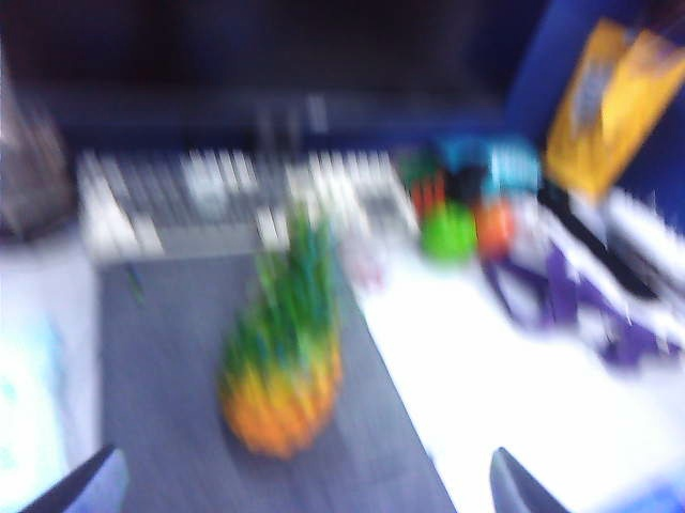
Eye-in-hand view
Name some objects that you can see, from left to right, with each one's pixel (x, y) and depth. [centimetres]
- dark gray mat: [160, 354], 47.2 cm
- black monitor: [177, 68], 49.1 cm
- white keyboard: [204, 202], 62.5 cm
- orange toy: [278, 413], 38.7 cm
- toy pineapple: [280, 373], 37.0 cm
- teal object: [448, 232], 68.1 cm
- orange toy: [495, 222], 71.3 cm
- teal object: [512, 165], 84.5 cm
- purple strap: [559, 295], 64.8 cm
- yellow bag: [620, 88], 79.9 cm

